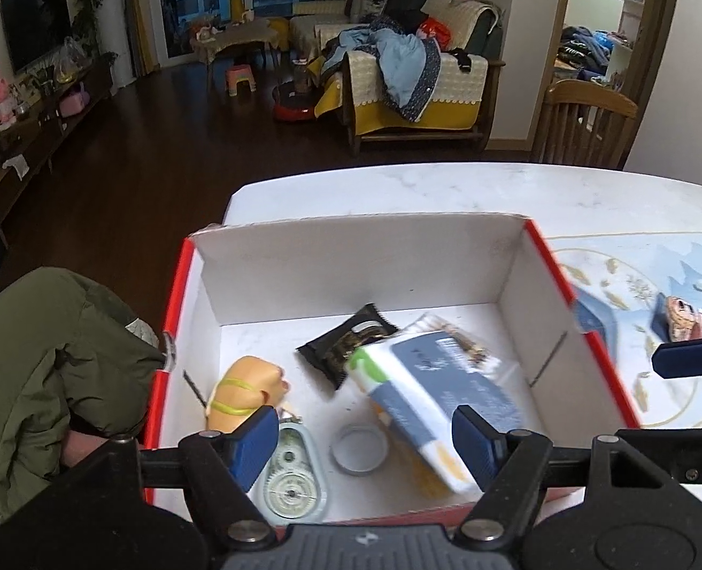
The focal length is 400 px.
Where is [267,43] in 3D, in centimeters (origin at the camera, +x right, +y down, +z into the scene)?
(-68.3, -196.5, 277.1)

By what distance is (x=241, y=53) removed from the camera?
9.163ft

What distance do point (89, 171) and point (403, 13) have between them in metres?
2.16

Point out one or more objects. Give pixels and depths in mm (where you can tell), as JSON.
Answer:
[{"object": "yellow toy", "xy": [247, 389], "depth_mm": 266}, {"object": "tape dispenser", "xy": [293, 477], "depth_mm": 254}, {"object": "grey ring", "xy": [360, 449]}, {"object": "marble table", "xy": [424, 186], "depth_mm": 535}, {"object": "black sachet", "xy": [346, 344]}]

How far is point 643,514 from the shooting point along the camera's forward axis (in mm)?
47

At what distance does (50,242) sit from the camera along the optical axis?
162.6 cm

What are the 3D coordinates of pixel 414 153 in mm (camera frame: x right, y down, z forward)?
(328, -696, 2017)

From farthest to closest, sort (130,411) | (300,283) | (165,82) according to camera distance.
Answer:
(165,82)
(130,411)
(300,283)

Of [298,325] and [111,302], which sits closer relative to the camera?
[298,325]

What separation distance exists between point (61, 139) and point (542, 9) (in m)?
3.24

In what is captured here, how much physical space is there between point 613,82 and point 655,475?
11.769 ft

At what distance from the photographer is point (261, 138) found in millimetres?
2227

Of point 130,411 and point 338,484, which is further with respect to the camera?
point 130,411

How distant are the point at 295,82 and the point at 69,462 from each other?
268.1 centimetres

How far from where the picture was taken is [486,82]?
1833 millimetres

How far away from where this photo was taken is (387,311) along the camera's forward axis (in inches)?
14.81

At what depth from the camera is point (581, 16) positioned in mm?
2698

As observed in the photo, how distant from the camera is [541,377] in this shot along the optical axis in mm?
296
